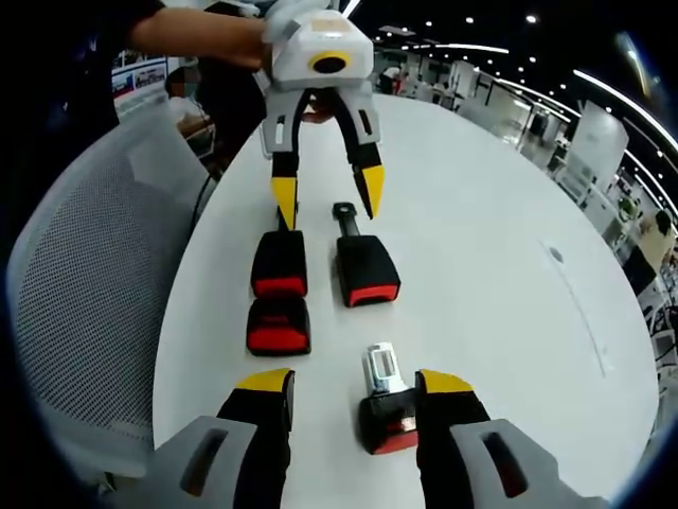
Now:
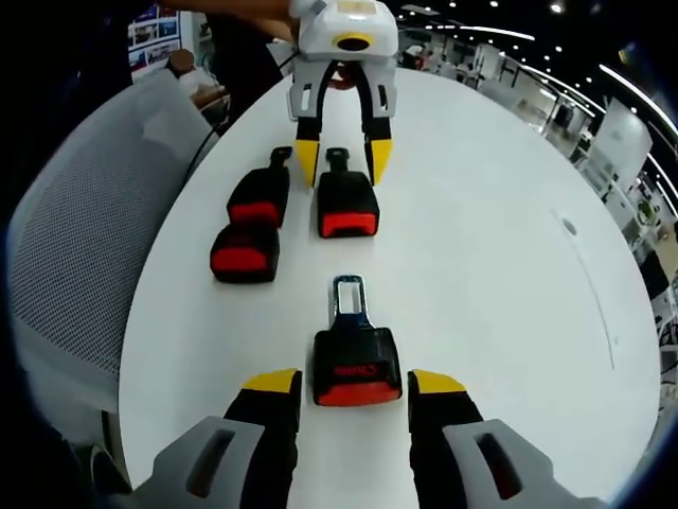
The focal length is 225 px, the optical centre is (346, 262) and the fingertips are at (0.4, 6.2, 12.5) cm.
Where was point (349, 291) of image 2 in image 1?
[382, 358]
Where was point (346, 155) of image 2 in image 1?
[353, 211]
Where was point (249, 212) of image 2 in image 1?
[275, 287]
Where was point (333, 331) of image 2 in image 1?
[374, 397]
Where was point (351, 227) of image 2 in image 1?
[375, 296]
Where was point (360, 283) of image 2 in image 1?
[390, 349]
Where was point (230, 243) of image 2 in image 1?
[265, 322]
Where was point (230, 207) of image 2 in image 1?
[254, 281]
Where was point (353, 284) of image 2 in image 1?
[384, 351]
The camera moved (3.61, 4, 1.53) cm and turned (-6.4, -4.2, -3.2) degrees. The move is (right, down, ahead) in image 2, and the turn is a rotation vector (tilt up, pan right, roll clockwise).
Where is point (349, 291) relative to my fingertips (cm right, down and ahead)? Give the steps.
Match in image 1: (382, 358)
Lens distortion: small
Corrected for the turn = (382, 358) rotated by (6.4, 4.2, 3.2) degrees = (393, 333)
Disparity in x = 393 - 349 = 44 px
Pixels from centre = 393 - 346 = 47 px
Depth = (focal length * move right - pixels from centre * move ahead) / disparity = (225 * 3.61 - 47 * 1.53) / 44 = (812.25 - 71.91) / 44 = 740.34 / 44 = 16.8 cm
Right of the camera = (x - centre x) * depth / focal length = (349 - 346) * 16.8 / 225 = 0.2 cm
Down from the camera = (y - centre y) * depth / focal length = (291 - 262) * 16.8 / 225 = 2.2 cm
From the fingertips = (right, down, depth) - fingertips = (0.2, 2.2, 16.8) - (0.4, 6.2, 12.5) = (-0.2, -4.0, 4.3) cm
Between the fingers? no
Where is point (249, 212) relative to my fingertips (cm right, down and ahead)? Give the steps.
Match in image 1: (275, 287)
Lens distortion: too large to triangulate
Depth: about 18.0 cm
Right of the camera: about -8.4 cm
Down from the camera: about -4.4 cm
From the fingertips = (right, down, depth) - fingertips = (-8.4, -4.4, 18.0) - (0.4, 6.2, 12.5) = (-8.8, -10.6, 5.5) cm
Between the fingers? no
